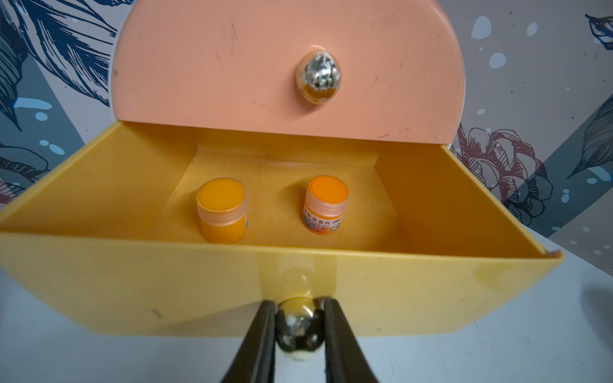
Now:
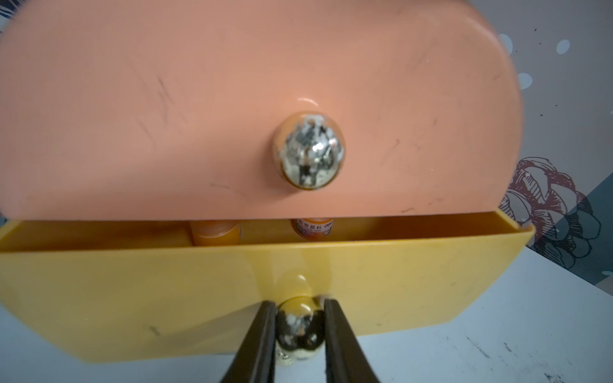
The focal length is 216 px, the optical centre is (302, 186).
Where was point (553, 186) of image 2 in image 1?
[517, 154]
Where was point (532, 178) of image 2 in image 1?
[501, 148]
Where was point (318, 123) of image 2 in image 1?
[325, 55]
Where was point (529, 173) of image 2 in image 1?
[499, 144]
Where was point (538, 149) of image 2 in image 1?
[507, 121]
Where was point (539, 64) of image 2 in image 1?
[511, 45]
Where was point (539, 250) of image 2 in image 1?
hidden
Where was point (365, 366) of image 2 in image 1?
on the gripper
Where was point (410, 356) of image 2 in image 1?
hidden
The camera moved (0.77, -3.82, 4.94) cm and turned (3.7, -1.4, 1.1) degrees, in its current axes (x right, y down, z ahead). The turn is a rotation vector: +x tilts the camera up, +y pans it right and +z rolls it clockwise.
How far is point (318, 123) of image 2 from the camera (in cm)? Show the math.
In image 1: (325, 55)
Lens distortion: small, but non-square pixels can throw off triangulation
Estimated depth ~ 6.0 cm
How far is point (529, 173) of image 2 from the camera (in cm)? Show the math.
In image 1: (499, 144)
Lens distortion: small
Without the rotation = (499, 144) rotated by (-3.7, 1.4, -1.1) degrees = (506, 154)
Parallax in x = 506 - 529 = -23 px
Pixels from centre = 506 - 302 = 204 px
Depth = (focal length * move right - pixels from centre * move ahead) / parallax = (216 * 0.77 - 204 * 4.94) / (-23) = (166.32 - 1007.76) / (-23) = -841.44 / (-23) = 36.6 cm
